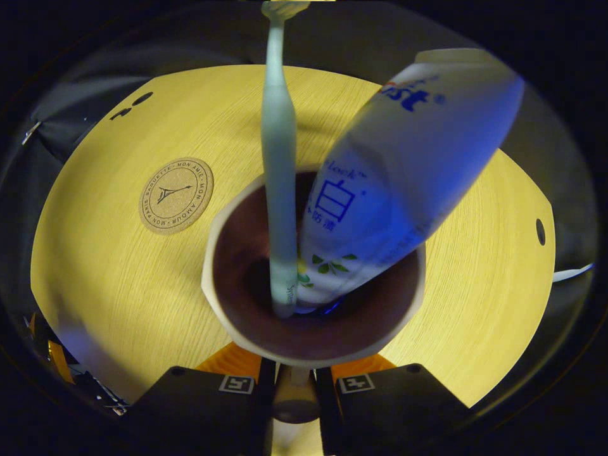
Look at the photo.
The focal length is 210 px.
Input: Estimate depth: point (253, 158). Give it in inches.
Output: Roughly 7.4 inches.
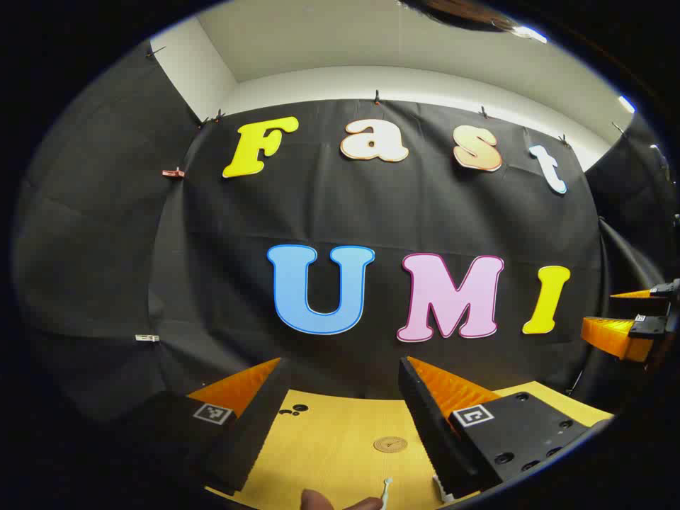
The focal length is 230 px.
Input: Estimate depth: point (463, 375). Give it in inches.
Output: Roughly 24.4 inches.
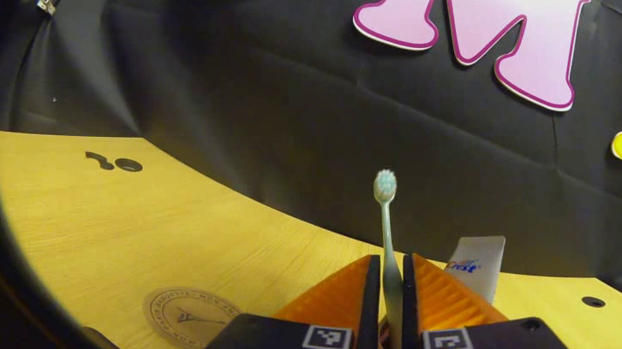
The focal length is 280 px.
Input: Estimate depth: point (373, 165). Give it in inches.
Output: Roughly 15.2 inches.
